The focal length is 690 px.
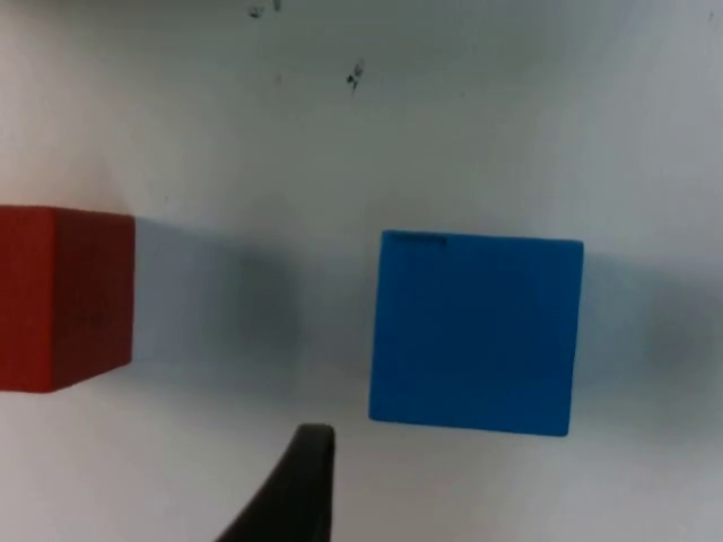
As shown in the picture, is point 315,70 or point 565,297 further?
point 315,70

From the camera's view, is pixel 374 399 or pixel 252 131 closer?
pixel 374 399

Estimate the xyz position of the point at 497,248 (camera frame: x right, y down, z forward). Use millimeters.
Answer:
(34, -10, 170)

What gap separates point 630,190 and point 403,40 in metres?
0.085

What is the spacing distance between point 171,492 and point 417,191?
13.1cm

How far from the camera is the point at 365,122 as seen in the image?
22.2cm

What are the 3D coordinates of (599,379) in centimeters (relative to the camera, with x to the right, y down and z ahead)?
(7.6, 2.8, 21.9)

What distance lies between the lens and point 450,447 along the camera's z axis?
0.225 metres

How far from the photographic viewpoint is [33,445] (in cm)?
23.9

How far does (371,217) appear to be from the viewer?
0.223 metres

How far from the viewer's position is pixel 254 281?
22.8cm

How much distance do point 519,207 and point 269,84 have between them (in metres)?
0.090

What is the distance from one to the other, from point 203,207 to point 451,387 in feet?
0.352

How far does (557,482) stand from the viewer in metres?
0.222

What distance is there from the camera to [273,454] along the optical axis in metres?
0.231

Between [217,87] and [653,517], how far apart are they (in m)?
0.196

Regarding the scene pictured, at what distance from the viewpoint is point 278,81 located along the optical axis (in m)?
0.224

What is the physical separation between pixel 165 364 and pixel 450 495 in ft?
0.342

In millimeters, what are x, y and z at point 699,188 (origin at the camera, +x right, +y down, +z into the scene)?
(104, -32, 213)

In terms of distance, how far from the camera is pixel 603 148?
0.215 meters

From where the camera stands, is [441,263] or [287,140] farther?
[287,140]
